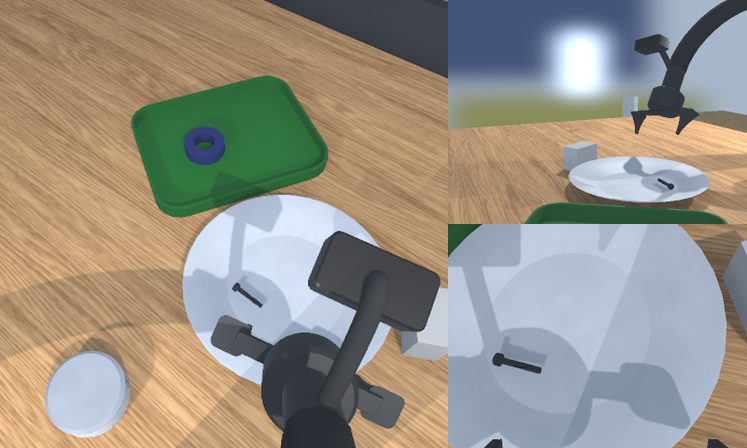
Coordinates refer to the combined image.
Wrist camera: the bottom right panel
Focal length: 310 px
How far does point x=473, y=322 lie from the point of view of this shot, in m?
about 0.279 m
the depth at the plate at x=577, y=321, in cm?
about 27.1 cm
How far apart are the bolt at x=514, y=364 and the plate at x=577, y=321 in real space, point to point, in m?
about 0.066 m
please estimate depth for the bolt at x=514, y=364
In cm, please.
about 25.6 cm
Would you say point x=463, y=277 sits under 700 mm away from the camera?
yes
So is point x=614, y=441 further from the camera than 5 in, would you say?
yes
